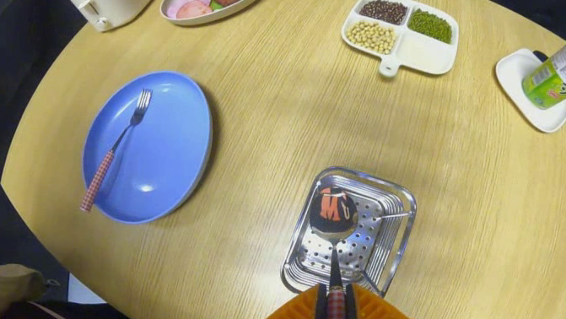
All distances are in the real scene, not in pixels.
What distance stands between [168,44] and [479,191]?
1.616ft

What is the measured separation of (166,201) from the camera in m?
0.289

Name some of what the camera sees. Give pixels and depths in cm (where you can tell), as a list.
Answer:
- fork (116, 148): 32.6 cm
- spoon (334, 213)
- metal perforated cutlery holder (380, 240): 24.5 cm
- blue plate (165, 154): 31.0 cm

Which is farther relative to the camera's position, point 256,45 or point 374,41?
point 256,45

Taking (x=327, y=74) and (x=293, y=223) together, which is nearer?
(x=293, y=223)

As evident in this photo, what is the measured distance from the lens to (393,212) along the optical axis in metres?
0.253

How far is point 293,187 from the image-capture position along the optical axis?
0.914 ft

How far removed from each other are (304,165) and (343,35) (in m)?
0.197

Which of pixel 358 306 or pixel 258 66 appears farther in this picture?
pixel 258 66

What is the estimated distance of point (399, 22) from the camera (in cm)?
31.2

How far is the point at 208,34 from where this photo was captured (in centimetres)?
37.2

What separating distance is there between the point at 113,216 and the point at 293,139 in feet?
0.772

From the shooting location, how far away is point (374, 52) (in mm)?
301

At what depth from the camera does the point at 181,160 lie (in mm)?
303

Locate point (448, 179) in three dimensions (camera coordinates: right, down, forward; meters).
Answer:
(0.174, 0.023, 0.255)

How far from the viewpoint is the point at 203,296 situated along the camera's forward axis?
0.256 m

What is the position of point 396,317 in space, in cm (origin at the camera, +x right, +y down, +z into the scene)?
(4.4, 7.7, 9.1)

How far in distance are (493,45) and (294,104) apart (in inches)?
12.78
